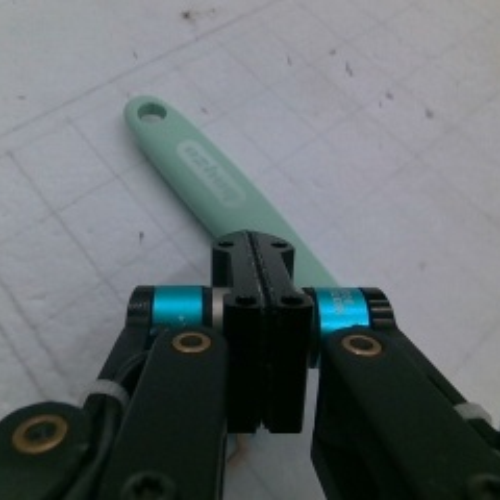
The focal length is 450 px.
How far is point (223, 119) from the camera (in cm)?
13.9
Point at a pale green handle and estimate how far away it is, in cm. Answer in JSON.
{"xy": [215, 190], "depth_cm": 12.1}
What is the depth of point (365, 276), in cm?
12.0
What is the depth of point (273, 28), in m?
0.161
